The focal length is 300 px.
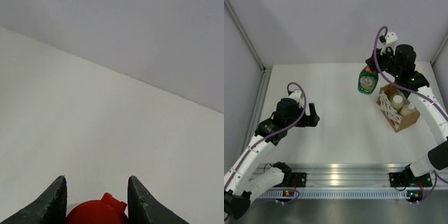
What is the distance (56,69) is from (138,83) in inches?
7.27

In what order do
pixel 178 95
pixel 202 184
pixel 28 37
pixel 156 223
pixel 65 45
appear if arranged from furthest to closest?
1. pixel 28 37
2. pixel 65 45
3. pixel 178 95
4. pixel 202 184
5. pixel 156 223

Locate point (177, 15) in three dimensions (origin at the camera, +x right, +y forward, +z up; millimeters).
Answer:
(99, 476, 145)

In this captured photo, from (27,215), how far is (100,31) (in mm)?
532

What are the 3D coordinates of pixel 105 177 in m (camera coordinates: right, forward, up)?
(-0.012, 0.527, -0.115)

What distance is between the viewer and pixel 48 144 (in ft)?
1.876

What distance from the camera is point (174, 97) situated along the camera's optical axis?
0.616 m

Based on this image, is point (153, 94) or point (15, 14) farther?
point (15, 14)

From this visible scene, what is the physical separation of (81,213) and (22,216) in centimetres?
3.1

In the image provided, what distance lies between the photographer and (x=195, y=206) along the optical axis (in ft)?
1.607

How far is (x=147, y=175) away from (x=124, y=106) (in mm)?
154

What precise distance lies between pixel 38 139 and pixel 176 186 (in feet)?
0.892

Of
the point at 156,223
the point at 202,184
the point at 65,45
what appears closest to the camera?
the point at 156,223

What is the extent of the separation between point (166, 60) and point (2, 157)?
0.352m

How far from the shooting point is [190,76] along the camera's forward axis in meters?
0.560

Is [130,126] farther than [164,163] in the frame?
Yes

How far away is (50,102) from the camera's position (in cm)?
62.8

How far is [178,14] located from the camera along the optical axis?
47.2 centimetres

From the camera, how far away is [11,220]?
0.089 m

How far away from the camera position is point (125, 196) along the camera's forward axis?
0.505 m

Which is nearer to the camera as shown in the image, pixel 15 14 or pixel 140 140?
pixel 140 140

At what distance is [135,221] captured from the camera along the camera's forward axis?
4.47 inches

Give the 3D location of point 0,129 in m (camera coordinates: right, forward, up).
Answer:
(-0.222, 0.596, -0.035)
